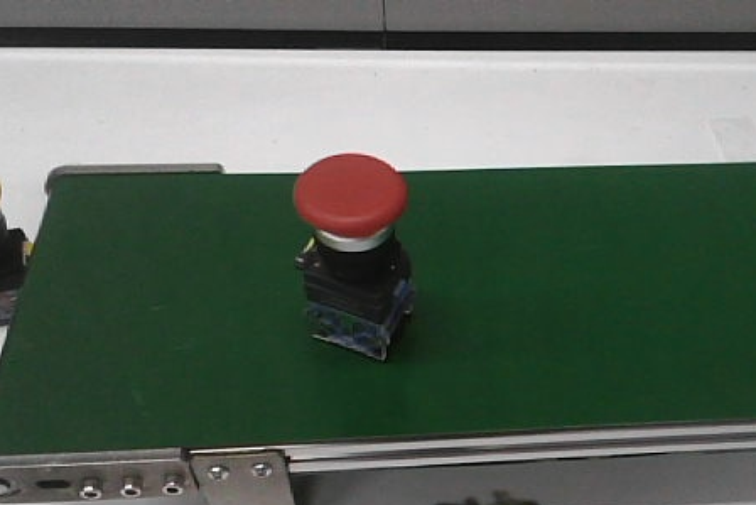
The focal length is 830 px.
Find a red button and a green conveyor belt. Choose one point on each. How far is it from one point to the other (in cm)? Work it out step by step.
Red button: at (350, 195), depth ≈ 28.4 cm
Green conveyor belt: at (731, 291), depth ≈ 36.4 cm
Offset in the image plane ≈ 15.7 cm
Depth offset = 36.4 - 28.4 = 8.0 cm
Distance = √(offset in the image plane² + depth offset²) = √(15.7² + 8.0²) = 17.6 cm
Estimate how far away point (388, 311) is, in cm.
31.6
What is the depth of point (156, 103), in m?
0.52
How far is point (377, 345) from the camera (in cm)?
32.4
